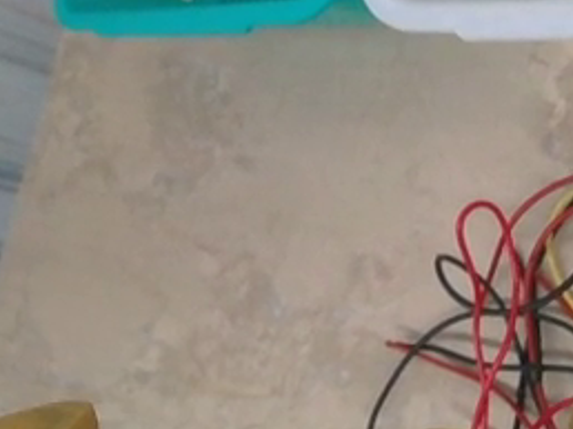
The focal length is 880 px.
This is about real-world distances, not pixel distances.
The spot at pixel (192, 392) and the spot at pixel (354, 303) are fourteen centimetres apart.
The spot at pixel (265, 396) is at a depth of fifty-three centimetres.
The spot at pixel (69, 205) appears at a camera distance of seventy-one centimetres.
